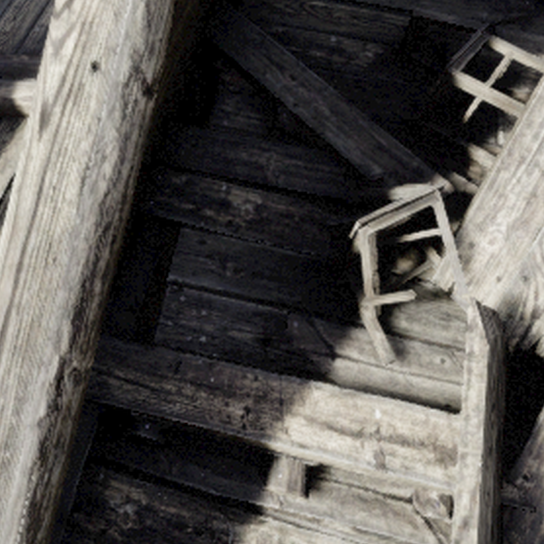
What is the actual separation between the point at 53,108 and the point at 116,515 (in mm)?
2204

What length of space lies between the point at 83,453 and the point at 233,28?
3.21 metres

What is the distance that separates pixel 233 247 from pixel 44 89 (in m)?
1.94

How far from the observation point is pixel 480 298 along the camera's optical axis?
371 cm

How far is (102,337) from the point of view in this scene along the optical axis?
11.5 feet

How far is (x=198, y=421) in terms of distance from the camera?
3.37 metres

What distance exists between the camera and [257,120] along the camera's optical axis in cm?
438

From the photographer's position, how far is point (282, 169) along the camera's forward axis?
13.7 feet

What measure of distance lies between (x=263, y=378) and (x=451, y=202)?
1.66 metres

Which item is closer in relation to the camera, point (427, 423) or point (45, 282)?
point (45, 282)

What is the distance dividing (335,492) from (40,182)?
7.55 feet

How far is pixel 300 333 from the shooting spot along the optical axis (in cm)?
373

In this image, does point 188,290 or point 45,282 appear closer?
point 45,282

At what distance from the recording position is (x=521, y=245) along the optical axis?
148 inches

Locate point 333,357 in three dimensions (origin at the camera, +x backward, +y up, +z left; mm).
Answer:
(-3705, -445, -303)

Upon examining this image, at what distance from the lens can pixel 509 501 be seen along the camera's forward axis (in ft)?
11.3

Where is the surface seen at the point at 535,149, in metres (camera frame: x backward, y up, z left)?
(-3.84, 0.73, -1.45)

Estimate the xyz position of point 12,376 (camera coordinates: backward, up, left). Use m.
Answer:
(-2.17, -0.37, 0.93)

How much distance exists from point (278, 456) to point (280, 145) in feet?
6.46

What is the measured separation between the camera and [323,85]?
176 inches
